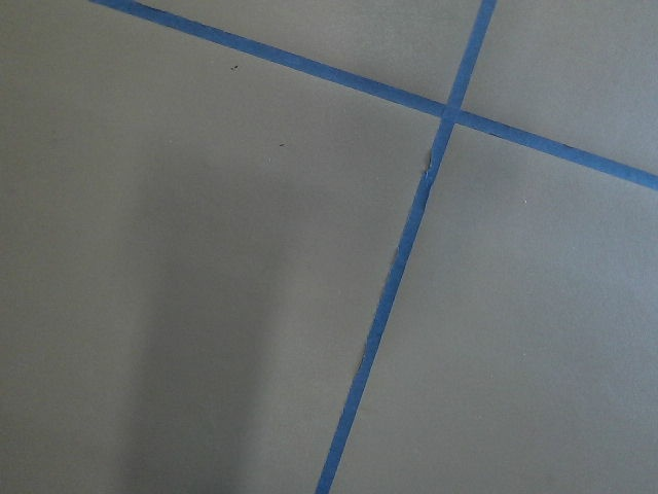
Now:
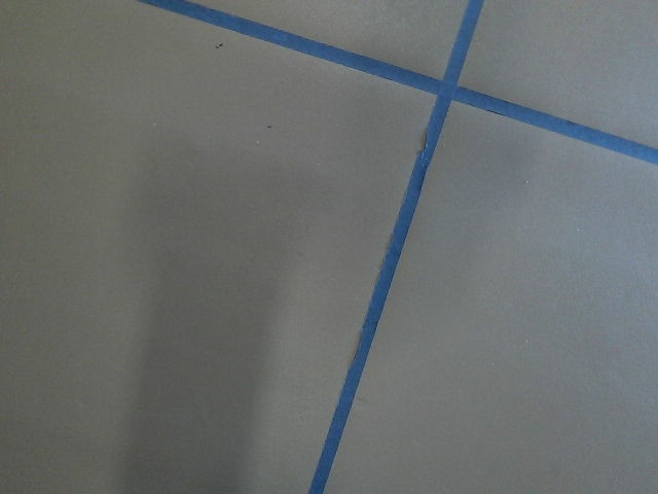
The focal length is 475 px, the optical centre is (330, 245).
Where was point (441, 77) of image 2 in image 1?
[445, 102]
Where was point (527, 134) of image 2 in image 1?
[526, 156]
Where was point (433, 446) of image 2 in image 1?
[433, 454]
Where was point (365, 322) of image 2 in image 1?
[369, 334]
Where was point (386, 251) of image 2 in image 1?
[390, 266]
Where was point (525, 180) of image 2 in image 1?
[524, 200]
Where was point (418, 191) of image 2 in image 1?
[422, 209]
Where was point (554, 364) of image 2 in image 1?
[550, 377]
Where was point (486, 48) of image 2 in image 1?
[488, 75]
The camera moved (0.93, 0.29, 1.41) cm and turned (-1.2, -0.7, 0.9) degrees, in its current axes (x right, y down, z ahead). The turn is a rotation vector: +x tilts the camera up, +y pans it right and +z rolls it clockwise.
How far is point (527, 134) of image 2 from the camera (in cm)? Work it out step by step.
In image 1: (526, 156)
Lens distortion: small
Without the rotation = (526, 156) rotated by (1.2, 0.7, -0.9) degrees = (532, 142)
Parallax in y = 142 - 134 = 8 px, too small to triangulate
Depth by eye ~ 32.8 cm
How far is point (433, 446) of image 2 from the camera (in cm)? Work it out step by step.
In image 1: (433, 454)
Lens distortion: small
Without the rotation = (433, 454) rotated by (1.2, 0.7, -0.9) degrees = (441, 441)
Parallax in x = 441 - 433 = 8 px, too small to triangulate
Depth by eye ~ 34.2 cm
